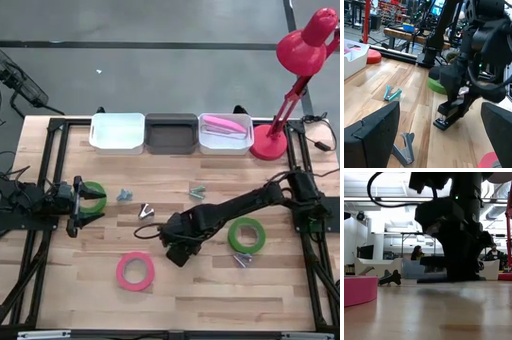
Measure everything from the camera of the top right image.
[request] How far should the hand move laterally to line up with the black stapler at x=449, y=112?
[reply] 34 mm right
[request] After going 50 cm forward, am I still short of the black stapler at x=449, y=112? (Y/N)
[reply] N
